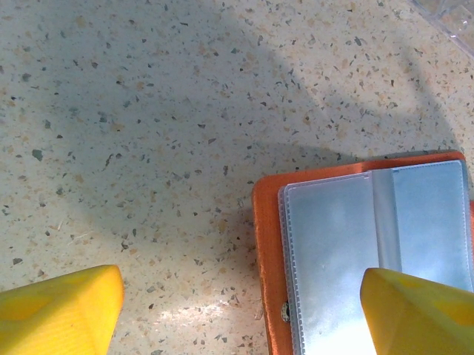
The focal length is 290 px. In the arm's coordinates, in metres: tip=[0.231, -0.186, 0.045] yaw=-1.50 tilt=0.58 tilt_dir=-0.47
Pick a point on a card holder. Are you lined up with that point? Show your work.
Card holder: pixel (398, 218)
Spot straight below the gripper: (215, 256)
Offset right in the image ≈ 0.088 m
Offset up in the image ≈ 0.015 m
Image right, in the arm's axes = (cos(yaw), sin(yaw)) = (cos(-1.50), sin(-1.50)) = (0.071, -0.997)
Image up, in the arm's axes = (-sin(yaw), cos(yaw)) = (0.997, 0.071)
Move = offset right * image right + offset up * image up = 0.088 * (0.071, -0.997) + 0.015 * (0.997, 0.071) = (0.021, -0.087) m
Goal = tip + move = (0.231, -0.186) + (0.021, -0.087) = (0.252, -0.273) m
Length of the move = sqrt(0.021^2 + (-0.087)^2) = 0.089 m
Lined up (within 0.02 m)? 0.089 >= 0.02, so no
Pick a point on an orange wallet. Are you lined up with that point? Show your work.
Orange wallet: pixel (265, 214)
Spot straight below the gripper: (215, 256)
Offset right in the image ≈ 0.015 m
Offset up in the image ≈ 0.020 m
Image right, in the arm's axes = (cos(yaw), sin(yaw)) = (cos(-1.50), sin(-1.50)) = (0.071, -0.997)
Image up, in the arm's axes = (-sin(yaw), cos(yaw)) = (0.997, 0.071)
Move = offset right * image right + offset up * image up = 0.015 * (0.071, -0.997) + 0.020 * (0.997, 0.071) = (0.021, -0.014) m
Goal = tip + move = (0.231, -0.186) + (0.021, -0.014) = (0.252, -0.200) m
Length of the move = sqrt(0.021^2 + (-0.014)^2) = 0.025 m
Lined up (within 0.02 m)? 0.025 >= 0.02, so no
